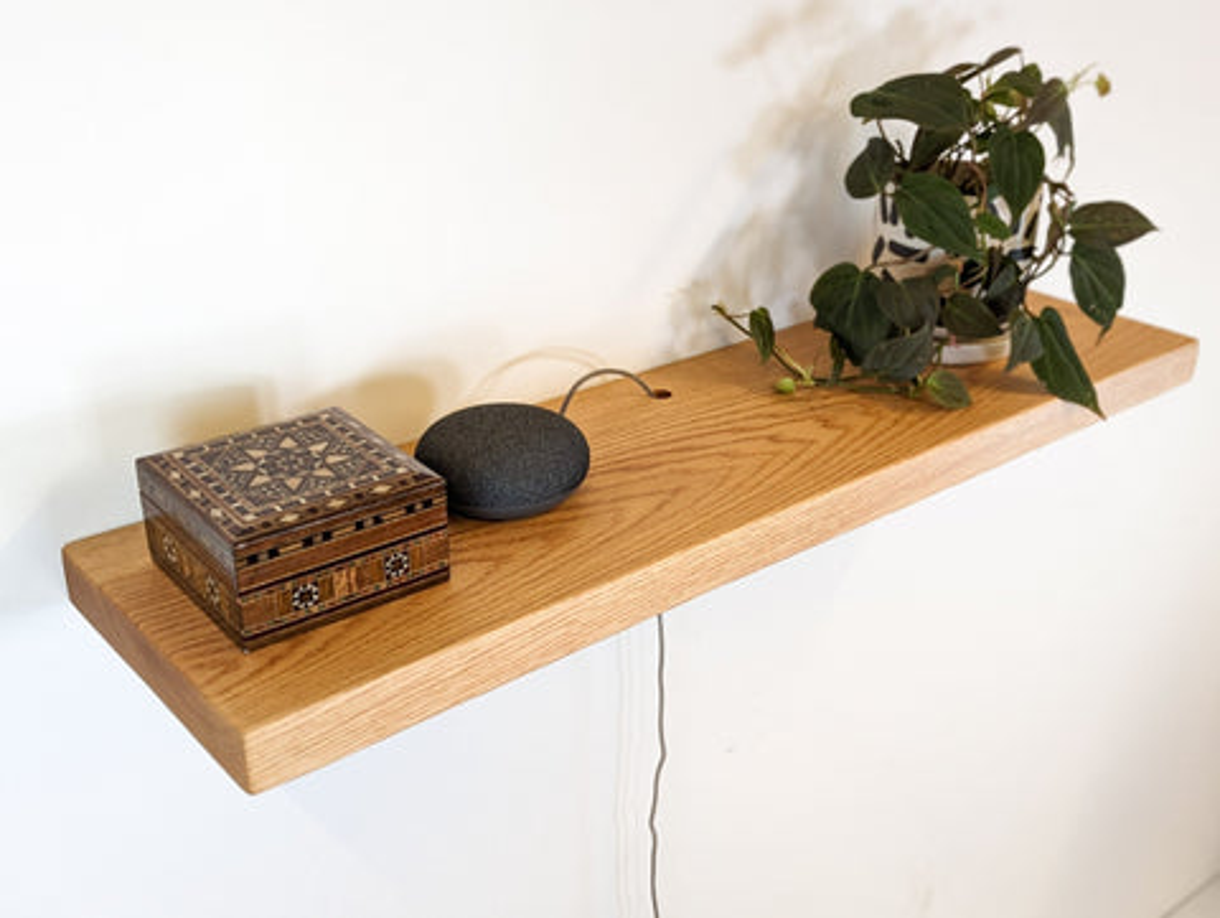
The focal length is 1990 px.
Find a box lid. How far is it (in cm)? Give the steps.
Pixel: (283, 479)
Endpoints: (143, 492), (435, 474)
Span in pixels = √((435 − 143)² + (492 − 474)²) = 293 px
True span ≈ 16.4 cm
Depth = focal length × true span ÷ span in pixels = 1990 × 16.4 ÷ 293 = 111.4 cm
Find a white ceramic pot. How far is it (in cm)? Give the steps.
Pixel: (934, 258)
Endpoints: (883, 199), (1010, 347)
Span in pixels = √((1010 − 883)² + (347 − 199)²) = 195 px
True span ≈ 14.1 cm
Depth = focal length × true span ÷ span in pixels = 1990 × 14.1 ÷ 195 = 143.9 cm
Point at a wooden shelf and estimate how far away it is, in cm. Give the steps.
Pixel: (590, 548)
Endpoints: (163, 692), (1193, 342)
Span in pixels = √((1193 − 163)² + (692 − 342)²) = 1088 px
True span ≈ 65.3 cm
Depth = focal length × true span ÷ span in pixels = 1990 × 65.3 ÷ 1088 = 119.4 cm
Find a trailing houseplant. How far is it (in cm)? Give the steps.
Pixel: (964, 237)
Endpoints: (873, 385), (1081, 75)
Span in pixels = √((1081 − 873)² + (385 − 75)²) = 373 px
True span ≈ 25.9 cm
Depth = focal length × true span ÷ span in pixels = 1990 × 25.9 ÷ 373 = 138.2 cm
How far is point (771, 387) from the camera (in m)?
1.413
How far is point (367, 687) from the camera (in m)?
1.058
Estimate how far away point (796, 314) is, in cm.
153.6
